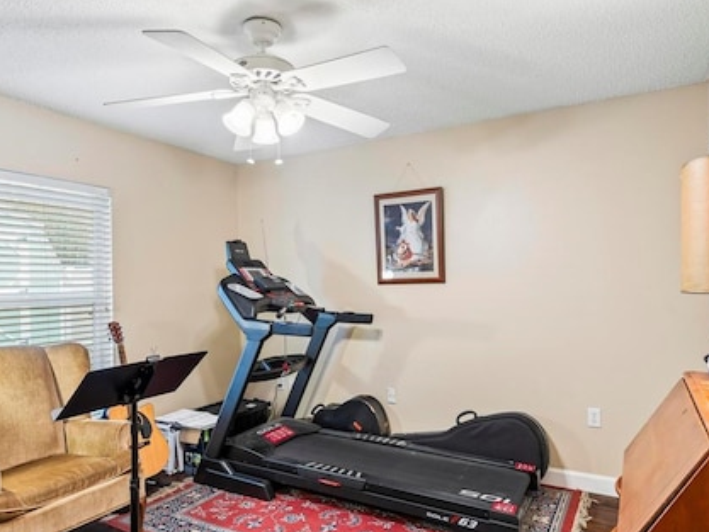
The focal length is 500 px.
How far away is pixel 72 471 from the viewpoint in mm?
2407

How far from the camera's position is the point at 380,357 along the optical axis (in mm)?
3966

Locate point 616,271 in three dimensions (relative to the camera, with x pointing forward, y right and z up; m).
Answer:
(3.16, 1.64, -0.03)

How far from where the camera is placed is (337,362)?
4146 mm

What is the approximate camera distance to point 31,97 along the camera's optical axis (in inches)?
119

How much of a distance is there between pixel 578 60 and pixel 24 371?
11.2ft

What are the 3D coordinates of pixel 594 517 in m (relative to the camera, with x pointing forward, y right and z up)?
(2.82, 1.35, -1.42)

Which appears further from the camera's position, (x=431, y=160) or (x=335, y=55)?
(x=431, y=160)

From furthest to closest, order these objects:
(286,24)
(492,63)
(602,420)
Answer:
(602,420)
(492,63)
(286,24)

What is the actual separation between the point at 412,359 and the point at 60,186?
272 centimetres

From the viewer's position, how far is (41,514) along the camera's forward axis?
2205 millimetres

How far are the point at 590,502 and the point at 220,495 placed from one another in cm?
229

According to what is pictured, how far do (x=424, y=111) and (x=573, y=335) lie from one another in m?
1.77

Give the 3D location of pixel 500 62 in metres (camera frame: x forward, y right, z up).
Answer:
(2.65, 0.76, 1.06)

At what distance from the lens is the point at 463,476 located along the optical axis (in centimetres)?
286

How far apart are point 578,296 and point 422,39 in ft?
6.24

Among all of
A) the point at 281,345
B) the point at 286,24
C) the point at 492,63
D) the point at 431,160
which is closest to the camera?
the point at 286,24

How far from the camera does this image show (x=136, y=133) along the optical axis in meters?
3.76

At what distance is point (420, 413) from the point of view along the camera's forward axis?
3773 millimetres

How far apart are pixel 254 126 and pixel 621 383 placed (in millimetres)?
2660

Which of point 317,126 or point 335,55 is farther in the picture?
point 317,126

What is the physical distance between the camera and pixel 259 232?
4602mm
